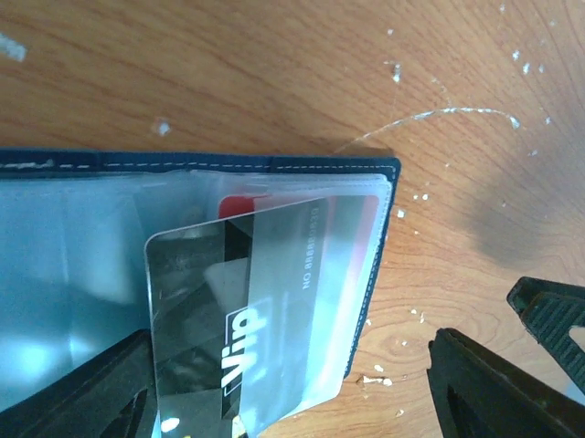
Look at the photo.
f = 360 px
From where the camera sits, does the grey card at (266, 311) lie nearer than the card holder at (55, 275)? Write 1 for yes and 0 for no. 0
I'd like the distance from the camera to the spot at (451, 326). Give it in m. 0.22 metres
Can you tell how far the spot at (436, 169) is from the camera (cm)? 15 centimetres
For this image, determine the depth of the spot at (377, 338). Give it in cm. 18 centimetres
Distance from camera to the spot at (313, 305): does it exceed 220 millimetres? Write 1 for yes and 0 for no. 0
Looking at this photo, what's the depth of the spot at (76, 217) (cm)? 8 centimetres
